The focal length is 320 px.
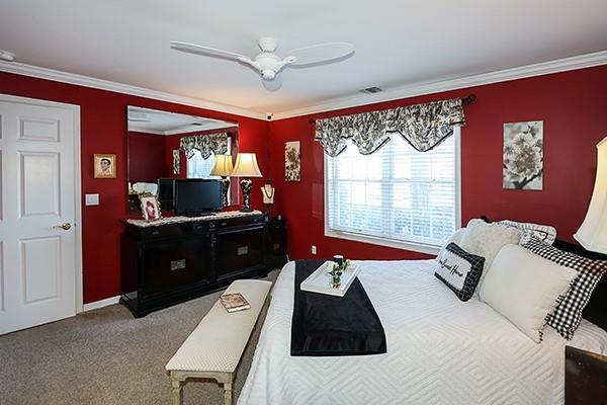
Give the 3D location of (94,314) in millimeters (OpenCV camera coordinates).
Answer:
(-2181, 1167, 3350)

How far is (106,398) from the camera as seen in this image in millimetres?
2078

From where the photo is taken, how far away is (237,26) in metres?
2.20

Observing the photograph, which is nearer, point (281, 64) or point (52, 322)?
point (281, 64)

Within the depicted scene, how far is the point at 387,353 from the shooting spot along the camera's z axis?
5.14 feet

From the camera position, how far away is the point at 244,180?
4734 mm

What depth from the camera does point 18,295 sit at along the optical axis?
302cm

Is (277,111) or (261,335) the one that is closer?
(261,335)

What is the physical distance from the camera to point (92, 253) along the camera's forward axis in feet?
11.4

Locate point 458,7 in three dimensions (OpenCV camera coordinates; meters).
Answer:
(0.95, -1.19, 1.96)

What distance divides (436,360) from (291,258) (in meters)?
3.65

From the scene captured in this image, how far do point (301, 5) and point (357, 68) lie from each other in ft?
4.10

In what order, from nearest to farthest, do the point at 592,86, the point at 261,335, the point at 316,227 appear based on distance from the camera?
the point at 261,335 → the point at 592,86 → the point at 316,227

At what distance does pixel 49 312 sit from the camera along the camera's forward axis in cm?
318

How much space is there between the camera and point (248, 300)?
2.46 metres

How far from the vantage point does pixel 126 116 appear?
11.9ft

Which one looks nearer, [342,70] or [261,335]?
[261,335]

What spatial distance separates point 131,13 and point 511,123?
3276 mm

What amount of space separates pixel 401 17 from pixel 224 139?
310 centimetres

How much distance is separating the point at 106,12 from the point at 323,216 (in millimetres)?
3365

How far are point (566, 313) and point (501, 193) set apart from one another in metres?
1.74

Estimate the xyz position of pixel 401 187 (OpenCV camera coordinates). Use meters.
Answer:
(1.18, -0.18, 3.87)

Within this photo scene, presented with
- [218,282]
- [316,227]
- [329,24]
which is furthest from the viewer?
[316,227]
